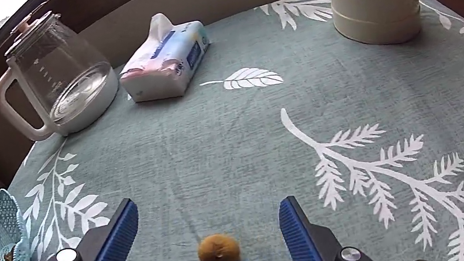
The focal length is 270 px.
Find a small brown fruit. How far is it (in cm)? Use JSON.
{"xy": [219, 251], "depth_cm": 16.3}
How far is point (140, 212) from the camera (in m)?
0.239
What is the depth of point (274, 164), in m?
0.214
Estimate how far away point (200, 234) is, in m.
0.200
